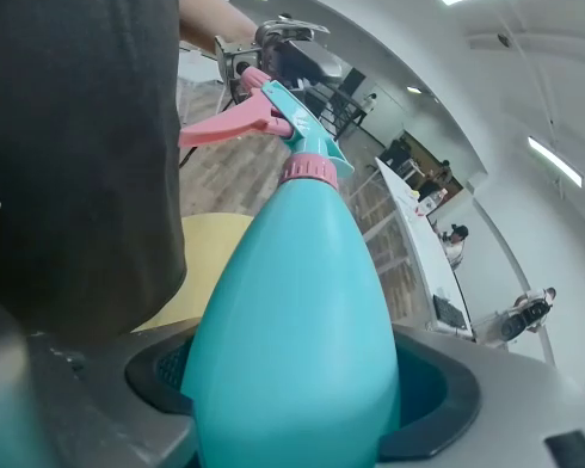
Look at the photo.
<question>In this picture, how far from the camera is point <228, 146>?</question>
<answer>Roughly 2.06 m.</answer>
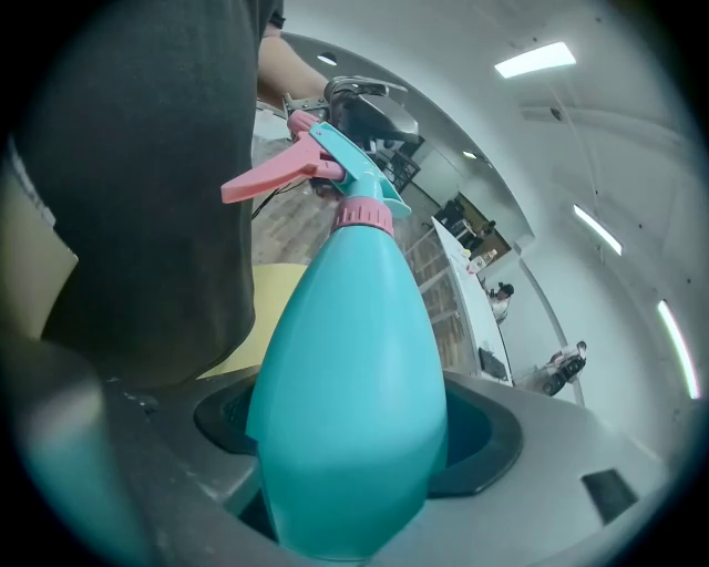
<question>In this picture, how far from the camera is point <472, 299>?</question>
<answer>Roughly 1.14 m.</answer>
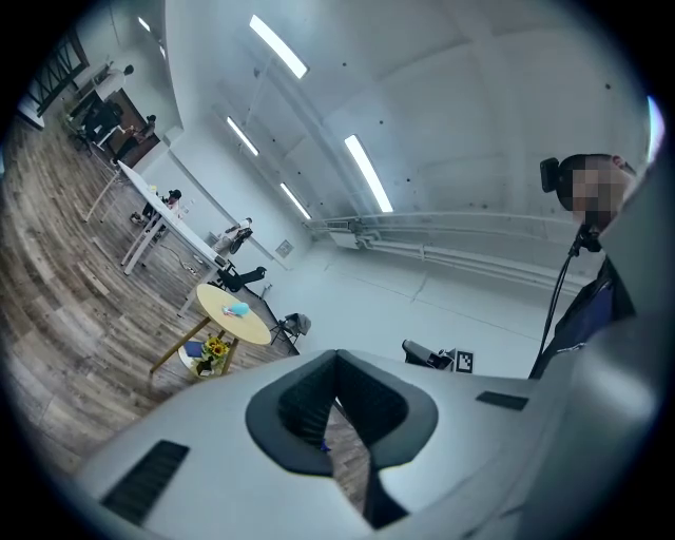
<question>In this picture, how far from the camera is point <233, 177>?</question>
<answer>Roughly 4.31 m.</answer>
